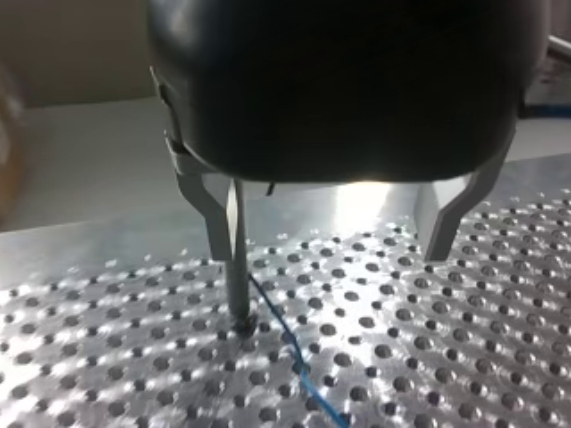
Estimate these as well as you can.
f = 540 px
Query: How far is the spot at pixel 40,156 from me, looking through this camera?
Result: approx. 1.92 m
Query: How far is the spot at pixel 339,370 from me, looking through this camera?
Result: approx. 0.24 m
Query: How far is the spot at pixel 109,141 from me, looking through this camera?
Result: approx. 2.03 m
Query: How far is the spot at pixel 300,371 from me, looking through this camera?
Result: approx. 0.24 m
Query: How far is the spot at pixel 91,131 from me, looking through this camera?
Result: approx. 2.10 m
